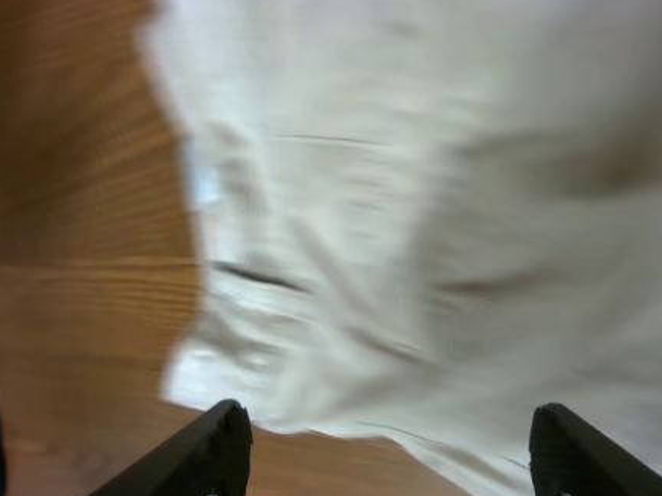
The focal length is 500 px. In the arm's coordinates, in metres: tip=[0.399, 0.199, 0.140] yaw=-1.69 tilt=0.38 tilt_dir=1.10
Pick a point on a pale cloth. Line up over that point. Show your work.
Pale cloth: pixel (542, 163)
Spot straight below the gripper: (506, 231)
Gap right in the image ≈ 0.012 m
Gap up in the image ≈ 0.032 m
Image right, in the arm's axes = (cos(yaw), sin(yaw)) = (cos(-1.69), sin(-1.69)) = (-0.119, -0.993)
Image up, in the arm's axes = (-sin(yaw), cos(yaw)) = (0.993, -0.119)
Move = gap right × image right + gap up × image up = 0.012 × (-0.119, -0.993) + 0.032 × (0.993, -0.119) = (0.030, -0.016) m
Target = tip + move = (0.399, 0.199) + (0.030, -0.016) = (0.429, 0.183) m
Length of the move = √(0.030² + (-0.016)²) = 0.034 m
Lined up before moving (within 0.02 m)? 0.034 ≥ 0.02, so no
